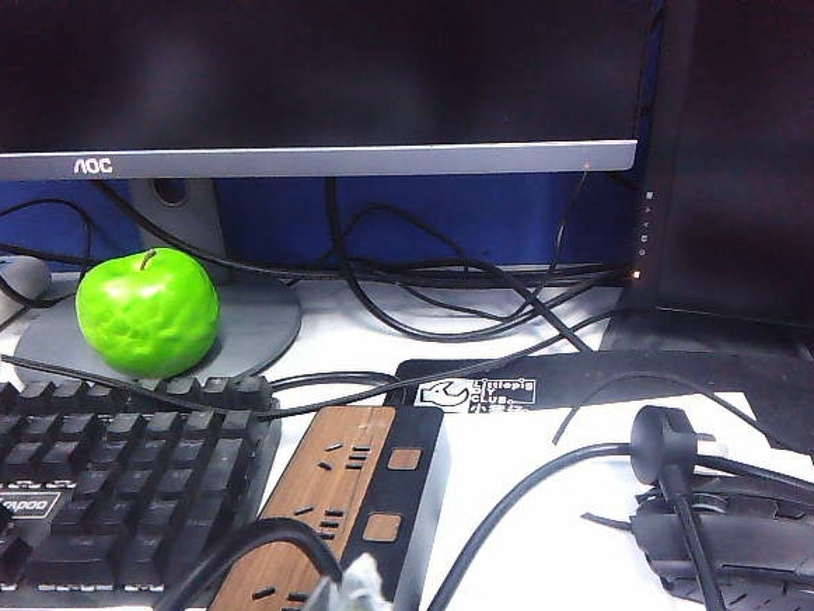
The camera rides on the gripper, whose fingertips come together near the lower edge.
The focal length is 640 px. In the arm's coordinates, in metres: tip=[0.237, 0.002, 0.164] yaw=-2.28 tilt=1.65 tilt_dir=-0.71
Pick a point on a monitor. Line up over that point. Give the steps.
Monitor: at (292, 159)
Going straight down, the gripper lands: below the image
Error right in the image ≈ -0.058 m
Error up in the image ≈ 0.298 m
Image right, in the arm's axes = (cos(yaw), sin(yaw)) = (cos(-2.28), sin(-2.28)) = (-0.651, -0.759)
Image up, in the arm's axes = (-sin(yaw), cos(yaw)) = (0.759, -0.651)
Move = error right * image right + error up * image up = -0.058 * (-0.651, -0.759) + 0.298 * (0.759, -0.651) = (0.264, -0.150) m
New position = tip + move = (0.237, 0.002) + (0.264, -0.150) = (0.501, -0.148) m
Length of the move = sqrt(0.264^2 + (-0.150)^2) = 0.304 m
Already lined up (within 0.02 m)? 0.304 >= 0.02, so no
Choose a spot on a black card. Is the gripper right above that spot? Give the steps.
Black card: at (481, 391)
Going straight down, the gripper lands: below the image
Error right in the image ≈ 0.046 m
Error up in the image ≈ 0.267 m
Image right, in the arm's axes = (cos(yaw), sin(yaw)) = (cos(-2.28), sin(-2.28)) = (-0.651, -0.759)
Image up, in the arm's axes = (-sin(yaw), cos(yaw)) = (0.759, -0.651)
Move = error right * image right + error up * image up = 0.046 * (-0.651, -0.759) + 0.267 * (0.759, -0.651) = (0.173, -0.209) m
New position = tip + move = (0.237, 0.002) + (0.173, -0.209) = (0.410, -0.207) m
Length of the move = sqrt(0.173^2 + (-0.209)^2) = 0.271 m
Lined up (within 0.02 m)? 0.271 >= 0.02, so no
